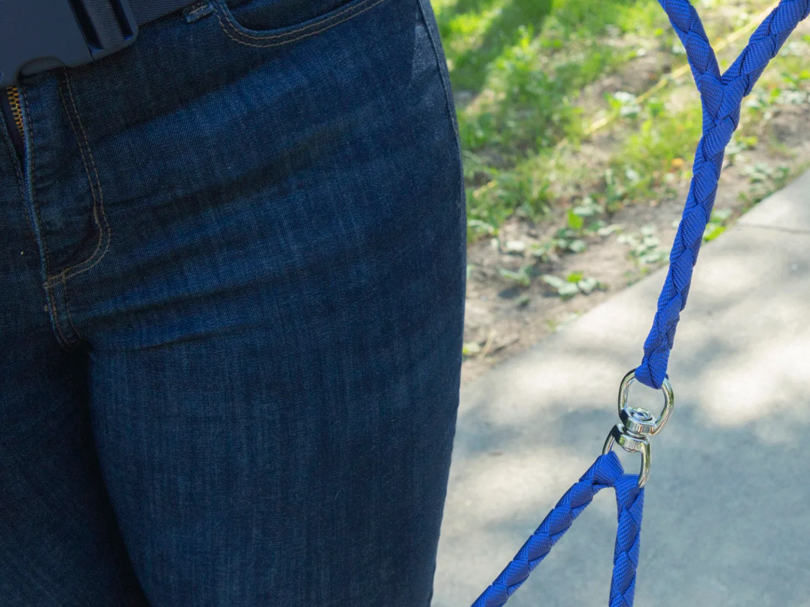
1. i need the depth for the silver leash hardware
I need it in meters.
Depth: 0.713 meters.
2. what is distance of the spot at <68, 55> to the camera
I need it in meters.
Approximately 0.618 meters.
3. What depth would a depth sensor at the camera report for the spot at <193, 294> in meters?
0.656 meters from the camera.
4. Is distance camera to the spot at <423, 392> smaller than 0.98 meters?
yes
